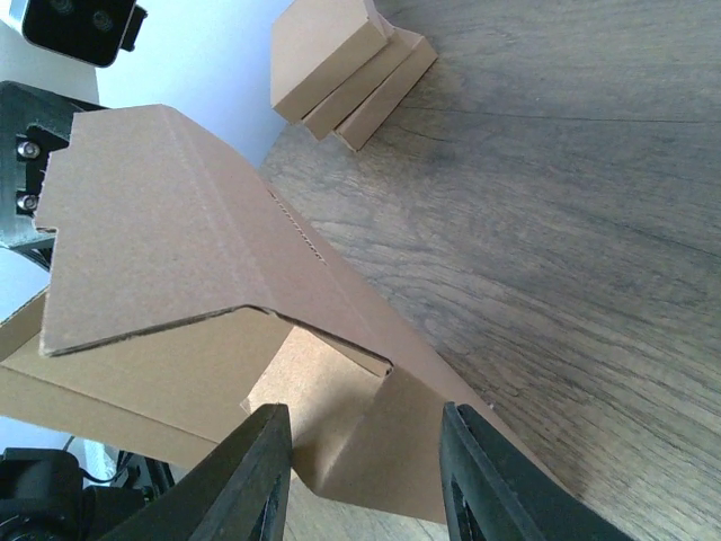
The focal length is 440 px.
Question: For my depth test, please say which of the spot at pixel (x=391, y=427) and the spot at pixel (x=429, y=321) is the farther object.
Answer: the spot at pixel (x=429, y=321)

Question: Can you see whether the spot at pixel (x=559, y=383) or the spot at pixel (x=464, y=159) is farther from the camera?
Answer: the spot at pixel (x=464, y=159)

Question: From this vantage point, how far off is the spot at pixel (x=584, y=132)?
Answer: 0.315 metres

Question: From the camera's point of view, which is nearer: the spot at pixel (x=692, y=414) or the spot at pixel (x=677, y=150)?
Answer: the spot at pixel (x=692, y=414)

